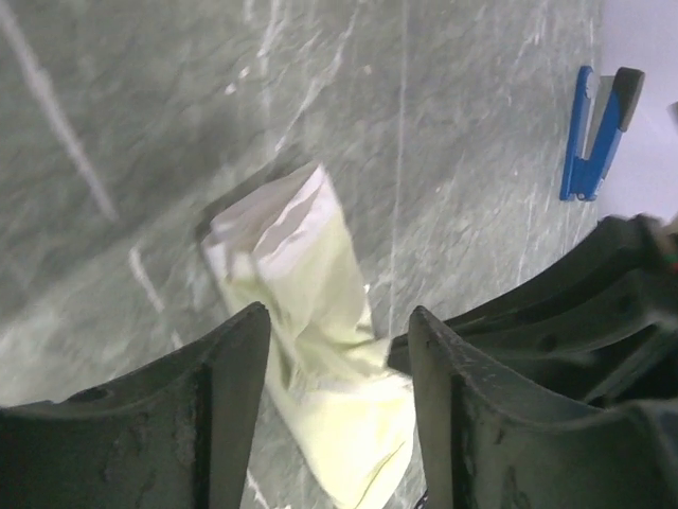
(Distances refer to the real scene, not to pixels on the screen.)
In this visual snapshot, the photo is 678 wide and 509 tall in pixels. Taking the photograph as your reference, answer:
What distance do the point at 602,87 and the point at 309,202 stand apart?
445 mm

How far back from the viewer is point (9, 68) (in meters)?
0.15

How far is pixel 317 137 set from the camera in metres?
0.24

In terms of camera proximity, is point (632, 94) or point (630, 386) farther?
point (632, 94)

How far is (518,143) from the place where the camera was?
41.9 cm

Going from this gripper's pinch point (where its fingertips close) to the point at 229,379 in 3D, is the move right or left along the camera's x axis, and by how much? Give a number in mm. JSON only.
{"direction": "left", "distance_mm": 24}

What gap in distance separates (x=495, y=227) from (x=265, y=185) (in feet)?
0.86

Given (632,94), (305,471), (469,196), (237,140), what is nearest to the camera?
(237,140)

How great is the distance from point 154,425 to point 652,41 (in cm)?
69.9

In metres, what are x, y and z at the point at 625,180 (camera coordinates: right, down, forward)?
(0.422, -0.108, 0.654)

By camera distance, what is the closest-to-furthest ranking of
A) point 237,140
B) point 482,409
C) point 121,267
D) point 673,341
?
point 482,409, point 673,341, point 121,267, point 237,140

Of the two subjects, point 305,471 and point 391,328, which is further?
point 391,328

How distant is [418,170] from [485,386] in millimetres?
248

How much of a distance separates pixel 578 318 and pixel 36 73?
0.684 ft

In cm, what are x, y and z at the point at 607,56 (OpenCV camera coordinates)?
(34.2, -25.2, 56.6)

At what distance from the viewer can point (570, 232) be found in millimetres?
571

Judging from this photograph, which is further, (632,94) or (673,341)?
(632,94)

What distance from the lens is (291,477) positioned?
0.893 ft

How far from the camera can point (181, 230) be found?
19.7 cm

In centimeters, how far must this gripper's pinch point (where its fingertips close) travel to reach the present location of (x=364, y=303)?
12.6

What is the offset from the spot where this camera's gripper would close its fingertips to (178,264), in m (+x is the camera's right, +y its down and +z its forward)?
(-0.068, -0.014, 0.049)

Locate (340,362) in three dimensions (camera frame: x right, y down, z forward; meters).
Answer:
(0.001, 0.060, 0.257)

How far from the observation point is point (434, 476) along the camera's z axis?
0.332 feet

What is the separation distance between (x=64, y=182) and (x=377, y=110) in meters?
0.17

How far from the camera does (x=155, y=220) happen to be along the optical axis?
0.19 m

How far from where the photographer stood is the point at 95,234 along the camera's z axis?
174 mm

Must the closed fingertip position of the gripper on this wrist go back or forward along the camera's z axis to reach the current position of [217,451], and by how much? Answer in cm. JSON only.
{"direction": "back", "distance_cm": 5.4}
